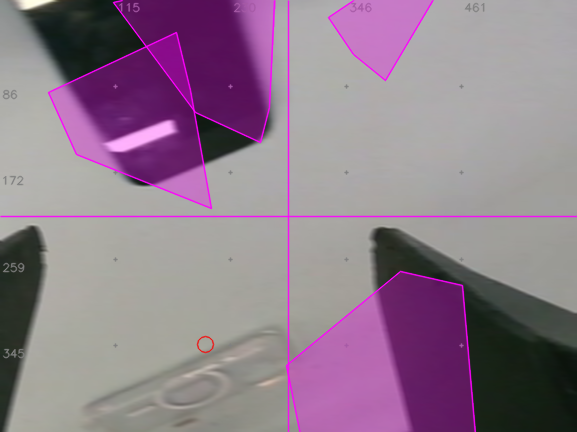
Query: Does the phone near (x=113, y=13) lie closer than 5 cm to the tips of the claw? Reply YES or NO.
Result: NO.
